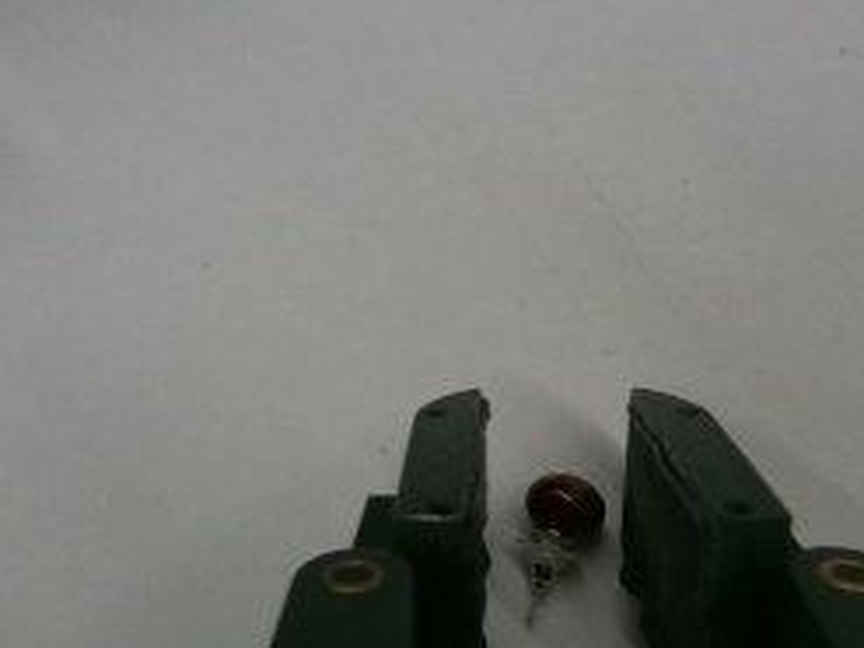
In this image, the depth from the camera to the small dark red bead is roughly 4 inches.
